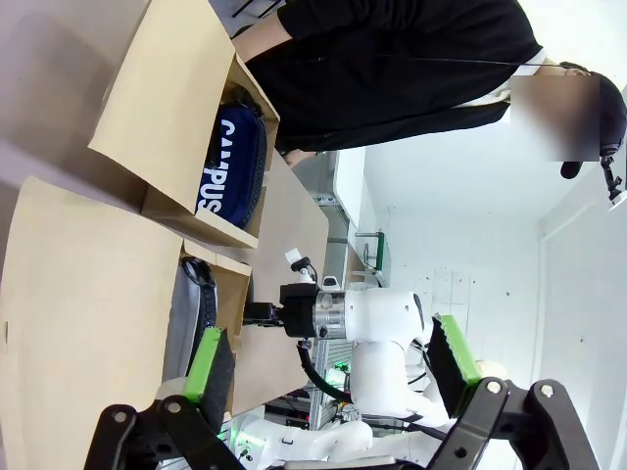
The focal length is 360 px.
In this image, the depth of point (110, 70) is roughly 33.3 centimetres.
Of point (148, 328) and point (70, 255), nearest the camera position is point (70, 255).
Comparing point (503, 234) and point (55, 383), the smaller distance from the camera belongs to point (55, 383).
